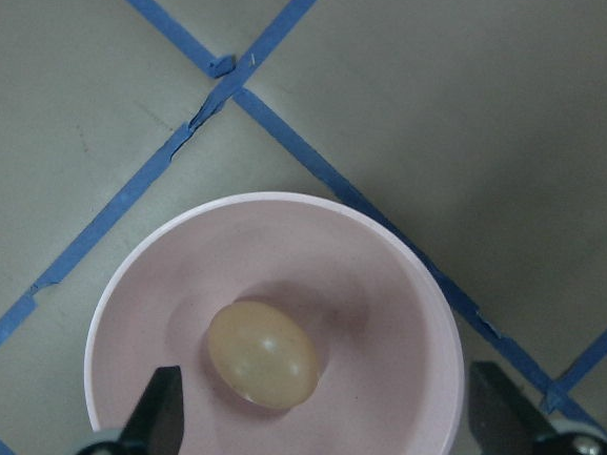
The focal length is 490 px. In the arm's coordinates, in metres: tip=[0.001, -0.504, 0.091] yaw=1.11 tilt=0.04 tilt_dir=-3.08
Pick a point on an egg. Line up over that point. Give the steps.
Egg: at (262, 354)
Spot straight below the gripper: (312, 305)
Offset right in the picture: about -0.024 m
Offset up in the picture: about -0.013 m
Picture right, in the arm's axes = (cos(yaw), sin(yaw)) = (cos(1.11), sin(1.11)) = (0.445, 0.896)
Picture up, in the arm's axes = (-sin(yaw), cos(yaw)) = (-0.896, 0.445)
Move = offset right * picture right + offset up * picture up = -0.024 * (0.445, 0.896) + (-0.013) * (-0.896, 0.445) = (0.001, -0.027) m
Target = tip + move = (0.001, -0.504) + (0.001, -0.027) = (0.002, -0.531) m
Length of the move = sqrt(0.001^2 + (-0.027)^2) = 0.027 m
Lined up before moving (within 0.02 m)? 0.027 >= 0.02, so no
